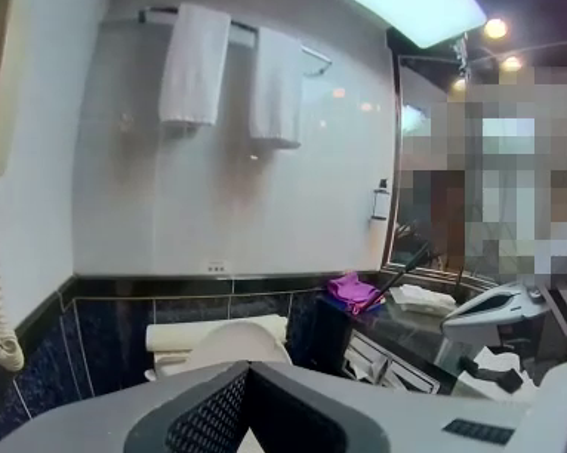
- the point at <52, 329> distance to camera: 11 inches.
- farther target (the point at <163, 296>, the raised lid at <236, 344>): The point at <163, 296>.
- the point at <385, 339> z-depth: 23 inches.
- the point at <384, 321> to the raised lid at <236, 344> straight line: 19 inches.
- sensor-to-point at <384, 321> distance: 27 inches.
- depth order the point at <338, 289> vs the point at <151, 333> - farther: The point at <338, 289>.
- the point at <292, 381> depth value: 3 inches.
